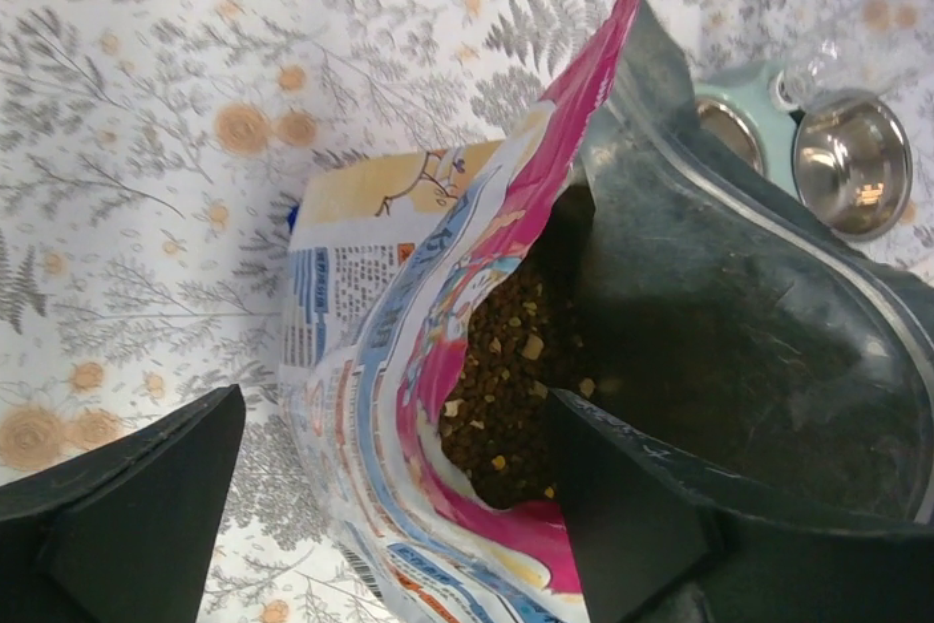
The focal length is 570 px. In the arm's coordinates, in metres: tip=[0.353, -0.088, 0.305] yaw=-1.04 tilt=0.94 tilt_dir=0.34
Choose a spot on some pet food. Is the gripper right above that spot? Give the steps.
Pet food: pixel (509, 385)
Going straight down, the gripper lands at: (391, 396)
Gap right in the picture ≈ 0.111 m
Gap up in the picture ≈ -0.009 m
Picture right, in the arm's axes = (cos(yaw), sin(yaw)) = (cos(-1.04), sin(-1.04)) = (0.506, -0.862)
Picture up, in the arm's axes = (-sin(yaw), cos(yaw)) = (0.862, 0.506)
Move = gap right · picture right + gap up · picture up = 0.111 · (0.506, -0.862) + (-0.009) · (0.862, 0.506) = (0.048, -0.100) m
New position = tip + move = (0.353, -0.088) + (0.048, -0.100) = (0.401, -0.188) m
Distance to move = √(0.048² + (-0.100)²) = 0.111 m
Lined up (within 0.02 m)? 0.111 ≥ 0.02, so no
